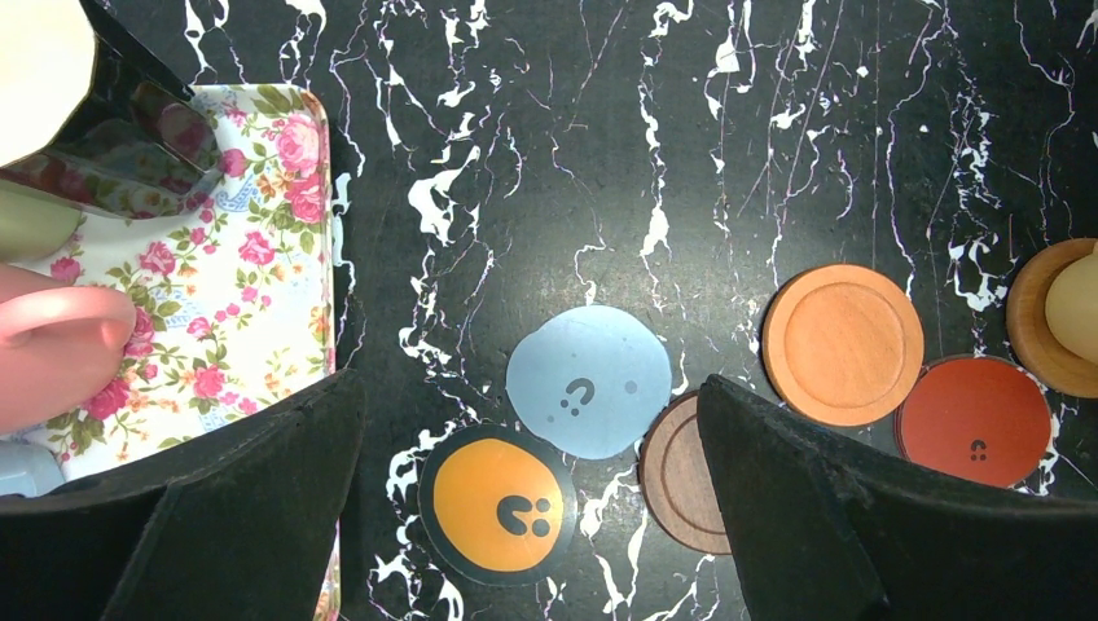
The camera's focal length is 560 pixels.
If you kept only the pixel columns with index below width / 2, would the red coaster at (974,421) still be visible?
no

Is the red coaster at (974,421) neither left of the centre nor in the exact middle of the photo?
yes

